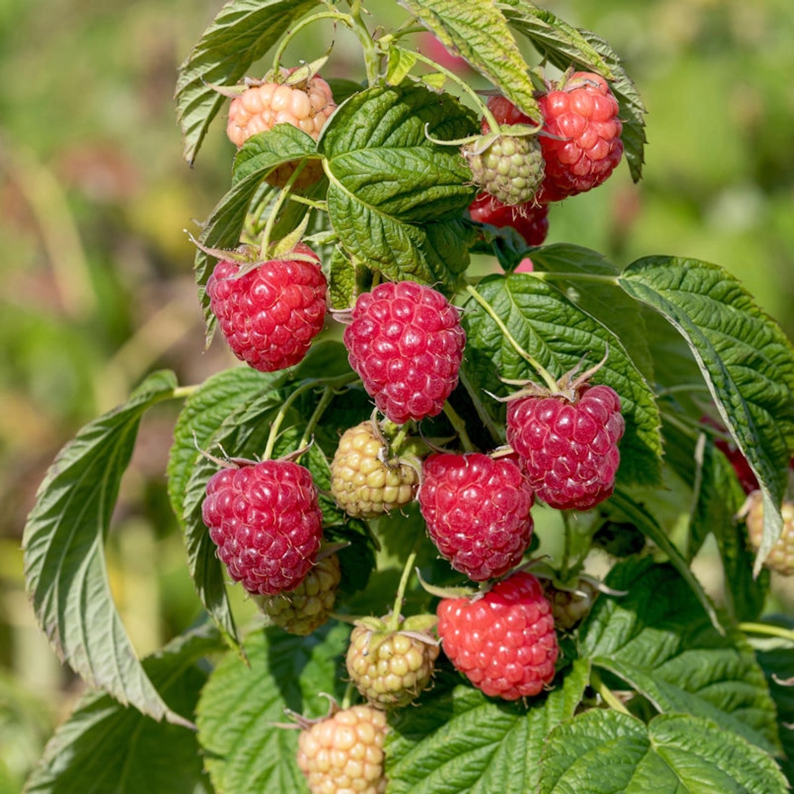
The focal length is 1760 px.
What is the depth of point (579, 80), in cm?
31.9
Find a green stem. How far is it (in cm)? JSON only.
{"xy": [513, 340], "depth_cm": 31.7}
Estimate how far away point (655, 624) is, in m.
0.349
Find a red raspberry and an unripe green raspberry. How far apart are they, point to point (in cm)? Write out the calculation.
Red raspberry: at (405, 348), depth ≈ 29.5 cm
Unripe green raspberry: at (369, 475), depth ≈ 30.9 cm
Gap in the image plane ≈ 2.3 cm
Depth gap = 30.9 - 29.5 = 1.4 cm
Straight-line distance = √(gap in the image plane² + depth gap²) = √(2.3² + 1.4²) = 2.7 cm
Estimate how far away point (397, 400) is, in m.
0.297
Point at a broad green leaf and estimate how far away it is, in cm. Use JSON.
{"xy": [82, 553], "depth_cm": 37.4}
